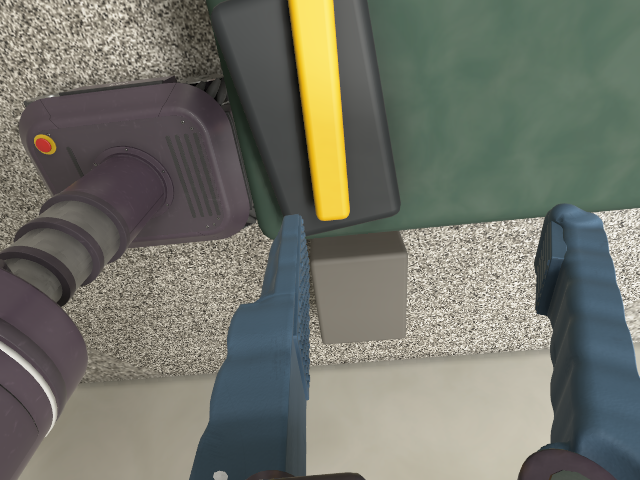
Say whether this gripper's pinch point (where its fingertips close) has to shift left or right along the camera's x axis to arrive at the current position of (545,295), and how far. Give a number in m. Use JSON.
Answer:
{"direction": "right", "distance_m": 0.103}

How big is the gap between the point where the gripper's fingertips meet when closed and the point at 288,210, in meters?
0.097

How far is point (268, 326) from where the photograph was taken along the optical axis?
0.119m

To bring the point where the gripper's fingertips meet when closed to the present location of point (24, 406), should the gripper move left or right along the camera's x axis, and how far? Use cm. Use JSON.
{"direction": "left", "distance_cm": 31.2}

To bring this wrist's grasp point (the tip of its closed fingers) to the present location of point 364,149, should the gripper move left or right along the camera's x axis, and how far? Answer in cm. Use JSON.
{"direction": "right", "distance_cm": 4.1}

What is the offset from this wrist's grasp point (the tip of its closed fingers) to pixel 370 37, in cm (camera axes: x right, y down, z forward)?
(4.0, -13.1, 2.8)

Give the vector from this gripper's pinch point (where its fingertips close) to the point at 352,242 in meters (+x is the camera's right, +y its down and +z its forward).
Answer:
(0.105, 0.007, 0.868)

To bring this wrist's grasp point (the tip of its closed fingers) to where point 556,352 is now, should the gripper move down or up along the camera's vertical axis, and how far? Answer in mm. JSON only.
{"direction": "down", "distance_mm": 40}

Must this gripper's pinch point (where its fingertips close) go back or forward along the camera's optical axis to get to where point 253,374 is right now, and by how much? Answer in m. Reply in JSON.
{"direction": "back", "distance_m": 0.100}

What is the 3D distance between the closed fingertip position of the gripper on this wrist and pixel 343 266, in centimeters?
82.1

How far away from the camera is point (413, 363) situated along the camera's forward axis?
154.4 cm

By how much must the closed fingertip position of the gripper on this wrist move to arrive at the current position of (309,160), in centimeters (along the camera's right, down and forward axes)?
(0.0, -5.6, 4.8)

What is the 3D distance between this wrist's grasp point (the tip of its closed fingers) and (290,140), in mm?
96

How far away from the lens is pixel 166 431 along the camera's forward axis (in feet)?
4.611

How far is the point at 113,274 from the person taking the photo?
1.308m

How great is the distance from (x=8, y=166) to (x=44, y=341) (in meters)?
0.966

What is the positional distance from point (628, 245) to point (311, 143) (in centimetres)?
147.6

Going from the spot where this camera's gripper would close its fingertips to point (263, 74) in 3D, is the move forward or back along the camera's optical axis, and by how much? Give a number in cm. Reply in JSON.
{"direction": "forward", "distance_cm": 3.6}

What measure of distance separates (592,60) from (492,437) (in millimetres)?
1348

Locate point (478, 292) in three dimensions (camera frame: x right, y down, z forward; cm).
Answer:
(60.1, 19.9, 136.1)
